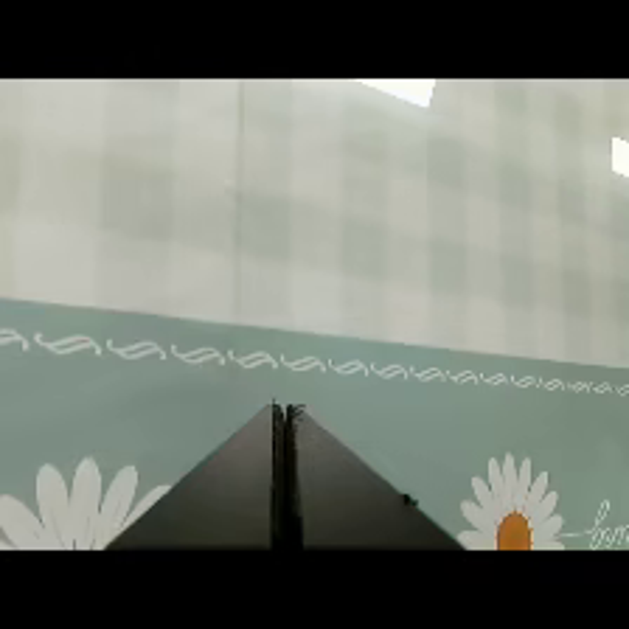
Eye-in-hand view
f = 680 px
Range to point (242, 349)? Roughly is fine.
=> 37 centimeters
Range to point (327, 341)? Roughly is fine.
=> 40 centimeters
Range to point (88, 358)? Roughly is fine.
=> 32 centimeters
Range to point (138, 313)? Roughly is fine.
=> 34 centimeters
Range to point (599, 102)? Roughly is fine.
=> 61 centimeters
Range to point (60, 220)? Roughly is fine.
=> 32 centimeters
